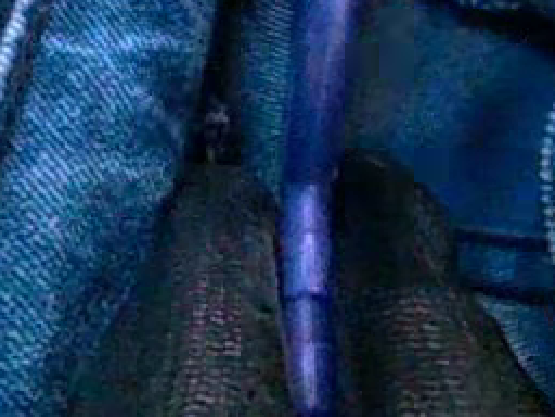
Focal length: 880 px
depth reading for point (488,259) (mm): 94
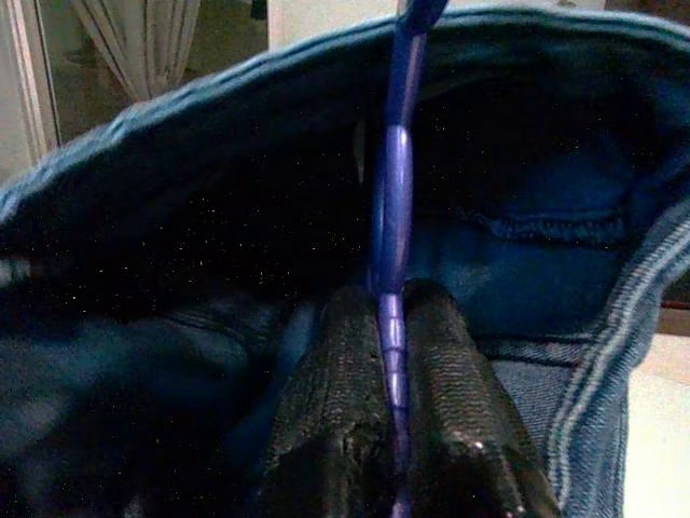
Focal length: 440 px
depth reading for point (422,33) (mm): 72
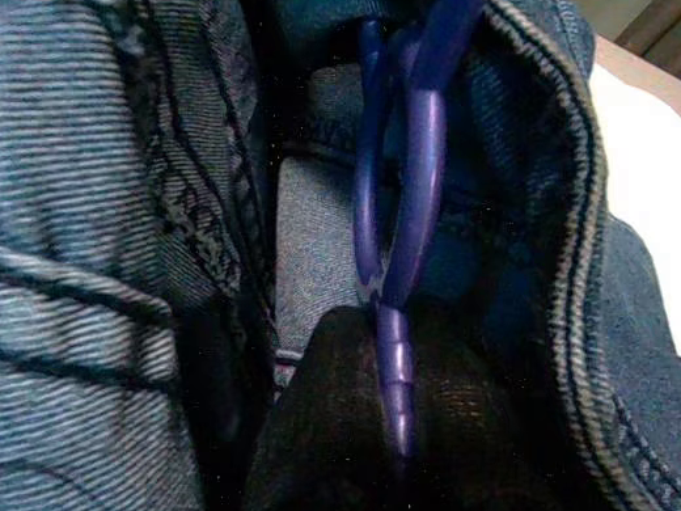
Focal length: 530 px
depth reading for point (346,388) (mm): 65
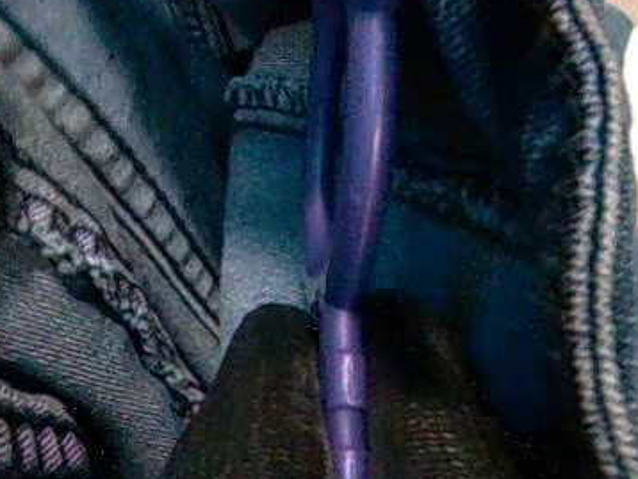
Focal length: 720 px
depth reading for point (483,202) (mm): 88
